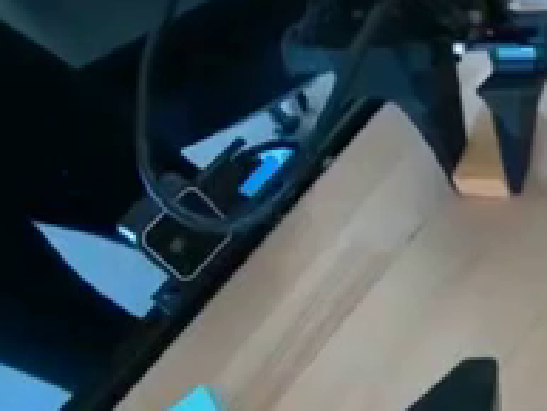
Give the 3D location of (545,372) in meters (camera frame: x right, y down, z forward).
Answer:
(0.124, 0.077, 0.405)

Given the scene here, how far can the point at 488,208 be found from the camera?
1.585 feet

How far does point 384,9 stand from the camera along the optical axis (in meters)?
0.380

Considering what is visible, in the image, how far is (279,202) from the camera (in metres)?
0.565

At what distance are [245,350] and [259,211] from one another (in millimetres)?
88

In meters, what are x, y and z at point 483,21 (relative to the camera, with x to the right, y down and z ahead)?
(0.090, -0.080, 0.392)

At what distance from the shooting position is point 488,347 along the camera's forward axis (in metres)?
0.430

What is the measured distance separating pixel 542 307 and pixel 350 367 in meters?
0.104

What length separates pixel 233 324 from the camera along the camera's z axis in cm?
53.1

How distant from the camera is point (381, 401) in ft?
1.461

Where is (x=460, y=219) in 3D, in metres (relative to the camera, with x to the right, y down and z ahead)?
(0.101, 0.007, 0.490)

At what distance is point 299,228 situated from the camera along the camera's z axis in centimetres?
55.3

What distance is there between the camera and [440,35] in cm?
38.9

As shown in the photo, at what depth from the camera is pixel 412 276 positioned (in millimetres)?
483
